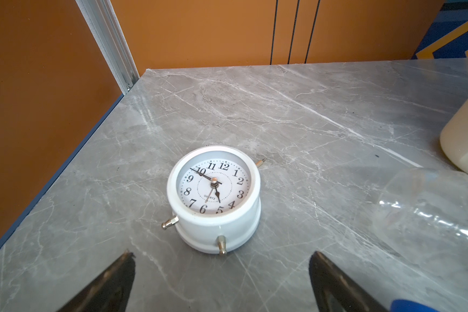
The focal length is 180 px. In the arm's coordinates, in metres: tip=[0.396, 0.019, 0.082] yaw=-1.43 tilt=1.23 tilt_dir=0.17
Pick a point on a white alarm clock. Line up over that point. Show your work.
White alarm clock: at (213, 181)
Where the gripper would land: (227, 292)
Gap right in the picture ~ -0.009 m
Gap up in the picture ~ 0.071 m
Picture right, in the arm's axes = (cos(yaw), sin(yaw)) = (cos(-1.43), sin(-1.43)) = (0.140, -0.990)
Picture up, in the arm's axes = (-sin(yaw), cos(yaw)) = (0.990, 0.140)
Move = gap right * picture right + gap up * picture up = -0.009 * (0.140, -0.990) + 0.071 * (0.990, 0.140) = (0.069, 0.019) m
Goal = tip + move = (0.396, 0.019) + (0.069, 0.019) = (0.465, 0.038) m
Length of the move = sqrt(0.069**2 + 0.019**2) = 0.072 m
Lined up already (within 0.02 m)? 0.072 >= 0.02, so no
